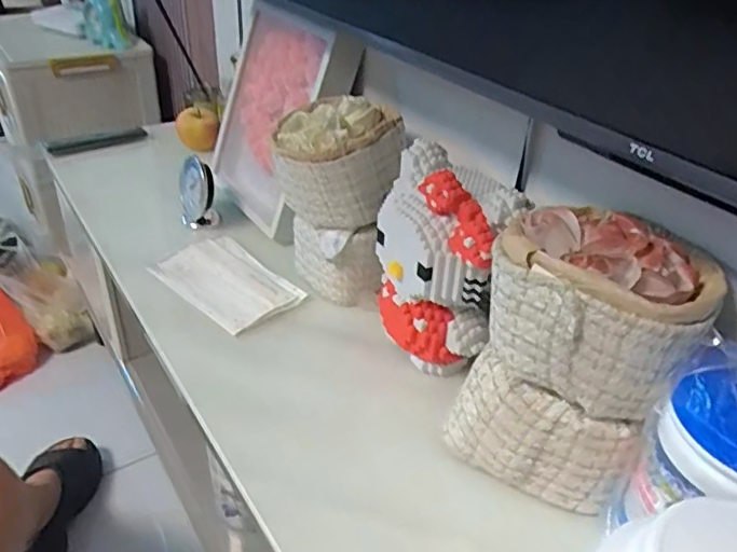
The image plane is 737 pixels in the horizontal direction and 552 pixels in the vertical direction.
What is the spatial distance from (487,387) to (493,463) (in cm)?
6.7

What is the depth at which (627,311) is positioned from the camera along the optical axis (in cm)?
39.3

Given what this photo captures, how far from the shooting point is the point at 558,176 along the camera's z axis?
23.22 inches

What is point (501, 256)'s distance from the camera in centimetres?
44.8

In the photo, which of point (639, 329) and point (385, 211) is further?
point (385, 211)

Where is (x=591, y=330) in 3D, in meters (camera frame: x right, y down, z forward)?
(0.148, 0.036, 0.411)

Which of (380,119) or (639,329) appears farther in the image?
(380,119)

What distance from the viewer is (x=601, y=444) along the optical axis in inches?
18.39

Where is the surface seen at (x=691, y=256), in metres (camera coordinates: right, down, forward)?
(0.239, -0.015, 0.460)

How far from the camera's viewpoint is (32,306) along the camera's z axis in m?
1.207

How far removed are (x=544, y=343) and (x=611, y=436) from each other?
93 millimetres

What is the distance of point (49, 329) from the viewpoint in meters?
1.205

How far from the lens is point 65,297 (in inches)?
48.82

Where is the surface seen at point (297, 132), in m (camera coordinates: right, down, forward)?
(-0.076, -0.155, 0.666)

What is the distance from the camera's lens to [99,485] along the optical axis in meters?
0.998

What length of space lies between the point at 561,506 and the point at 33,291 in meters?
1.086

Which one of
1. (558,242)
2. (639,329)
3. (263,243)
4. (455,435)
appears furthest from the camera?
(263,243)

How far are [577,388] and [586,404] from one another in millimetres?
16

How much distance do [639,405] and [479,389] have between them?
12.6 centimetres

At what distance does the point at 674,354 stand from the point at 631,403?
0.173 ft

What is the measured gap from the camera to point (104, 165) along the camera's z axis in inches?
42.42

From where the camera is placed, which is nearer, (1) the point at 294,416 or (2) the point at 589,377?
(2) the point at 589,377

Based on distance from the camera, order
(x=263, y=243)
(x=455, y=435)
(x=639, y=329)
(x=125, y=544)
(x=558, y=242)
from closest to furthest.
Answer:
(x=639, y=329) < (x=558, y=242) < (x=455, y=435) < (x=263, y=243) < (x=125, y=544)
